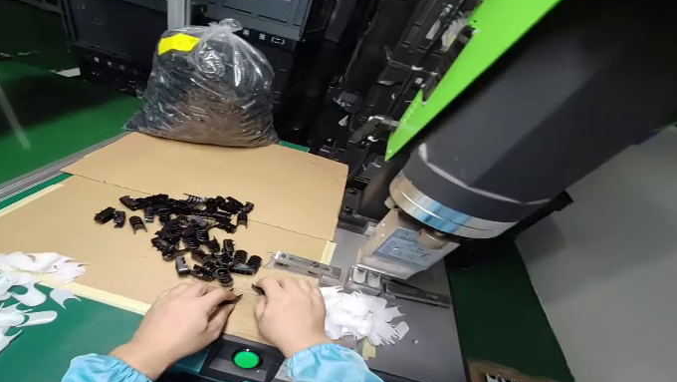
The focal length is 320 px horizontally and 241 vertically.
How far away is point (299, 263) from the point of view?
0.555 metres

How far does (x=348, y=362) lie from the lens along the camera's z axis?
1.067 feet

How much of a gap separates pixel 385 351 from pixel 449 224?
0.308 meters

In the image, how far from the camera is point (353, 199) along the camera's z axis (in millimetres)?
831

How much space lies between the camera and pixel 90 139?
134.1cm

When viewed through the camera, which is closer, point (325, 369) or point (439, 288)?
point (325, 369)

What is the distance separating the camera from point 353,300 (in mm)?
518

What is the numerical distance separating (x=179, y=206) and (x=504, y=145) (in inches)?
20.48

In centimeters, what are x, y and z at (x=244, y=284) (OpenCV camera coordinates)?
(-15.2, 20.0, 47.4)

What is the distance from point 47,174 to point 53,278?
1.083 ft

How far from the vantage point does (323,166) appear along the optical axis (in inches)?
39.27

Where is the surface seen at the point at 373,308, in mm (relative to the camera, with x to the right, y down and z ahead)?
(62, 268, 522)

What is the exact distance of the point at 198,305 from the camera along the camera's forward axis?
1.136ft

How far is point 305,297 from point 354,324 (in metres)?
0.128

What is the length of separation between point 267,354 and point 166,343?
7.41 inches

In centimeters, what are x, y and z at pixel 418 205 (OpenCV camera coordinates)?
(8.6, 2.5, 37.7)

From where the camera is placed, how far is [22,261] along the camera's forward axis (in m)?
0.379

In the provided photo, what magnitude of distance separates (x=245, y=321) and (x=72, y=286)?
26.0 centimetres

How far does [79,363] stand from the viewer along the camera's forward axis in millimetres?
246
